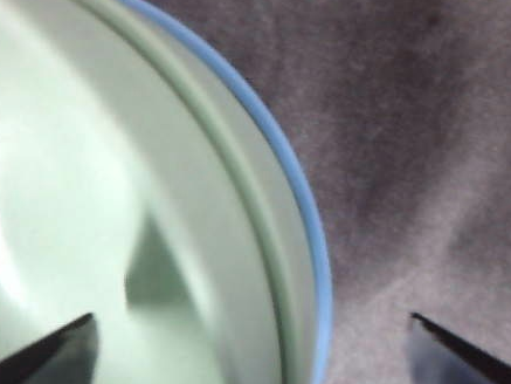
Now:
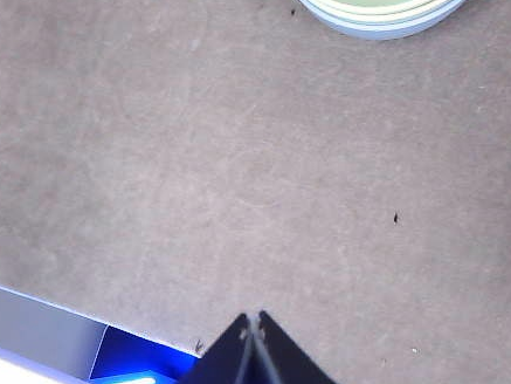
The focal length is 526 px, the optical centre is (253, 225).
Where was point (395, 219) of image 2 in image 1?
out of view
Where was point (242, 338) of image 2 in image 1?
on the gripper
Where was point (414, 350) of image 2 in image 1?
out of view
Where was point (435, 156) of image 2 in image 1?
out of view
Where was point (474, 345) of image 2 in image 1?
out of view
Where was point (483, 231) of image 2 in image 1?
out of view
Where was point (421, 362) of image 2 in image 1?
out of view
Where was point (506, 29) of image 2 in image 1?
out of view
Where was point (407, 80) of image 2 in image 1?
out of view
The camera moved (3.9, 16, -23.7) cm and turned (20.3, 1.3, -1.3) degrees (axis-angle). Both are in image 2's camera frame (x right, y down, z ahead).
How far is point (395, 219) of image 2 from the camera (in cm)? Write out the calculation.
Same point in image 1: out of view, so can't triangulate
Estimated depth ≈ 35.5 cm
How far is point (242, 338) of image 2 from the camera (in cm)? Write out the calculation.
Same point in image 1: it moves with the camera, so can't triangulate
Estimated depth ≈ 11.3 cm
